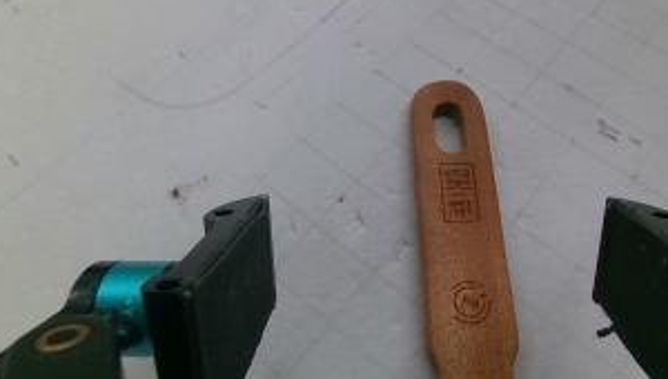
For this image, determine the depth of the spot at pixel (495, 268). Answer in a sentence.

It's about 13.1 centimetres away.

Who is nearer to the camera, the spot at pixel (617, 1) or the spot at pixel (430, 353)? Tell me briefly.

The spot at pixel (430, 353), it seems.

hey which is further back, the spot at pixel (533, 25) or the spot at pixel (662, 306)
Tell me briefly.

The spot at pixel (533, 25).

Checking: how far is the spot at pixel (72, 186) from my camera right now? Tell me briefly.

Somewhere near 16.5 centimetres.

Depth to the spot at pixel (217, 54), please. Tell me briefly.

18.8 centimetres or so.

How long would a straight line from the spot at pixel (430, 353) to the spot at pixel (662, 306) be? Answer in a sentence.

It's about 6.3 centimetres.

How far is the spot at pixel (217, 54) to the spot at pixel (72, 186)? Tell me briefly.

About 6.8 centimetres, straight-line.

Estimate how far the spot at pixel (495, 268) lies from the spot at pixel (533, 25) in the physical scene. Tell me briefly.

Just about 10.7 centimetres.

